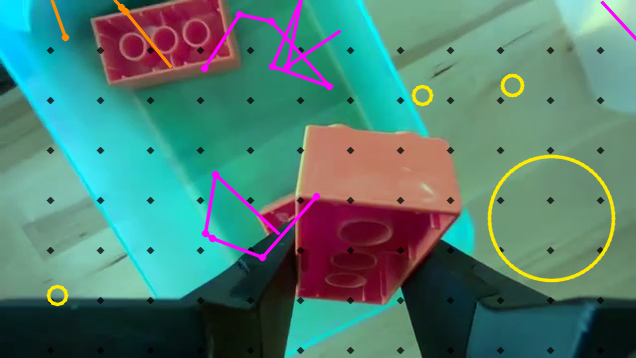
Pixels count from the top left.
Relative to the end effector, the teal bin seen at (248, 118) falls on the left.
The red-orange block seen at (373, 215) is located 4 centimetres from the end effector's fingertips.
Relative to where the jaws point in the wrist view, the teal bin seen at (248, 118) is 3 centimetres up.
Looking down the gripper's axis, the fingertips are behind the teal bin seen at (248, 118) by 9 centimetres.
